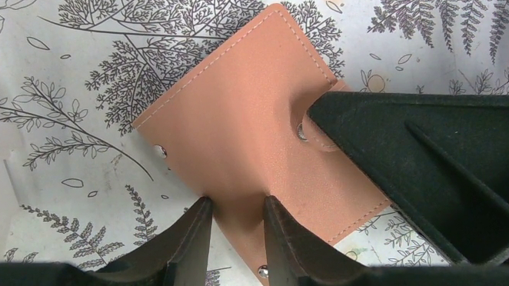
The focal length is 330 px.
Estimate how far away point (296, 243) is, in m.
0.090
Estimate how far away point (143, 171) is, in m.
0.149
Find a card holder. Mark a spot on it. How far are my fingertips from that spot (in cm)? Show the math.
Where the fingertips would meet: at (239, 203), depth ~ 14.9 cm
Card holder: at (222, 121), depth ~ 14.1 cm
Forward = object depth - fingertip depth = 14.1 - 14.9 = -0.8 cm
Right of the fingertips ~ -0.7 cm
Down from the fingertips ~ -3.6 cm
Straight-line distance = sqrt(forward**2 + right**2 + down**2) = sqrt((-0.8)**2 + (-0.7)**2 + (-3.6)**2) = 3.8 cm
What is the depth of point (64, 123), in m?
0.140
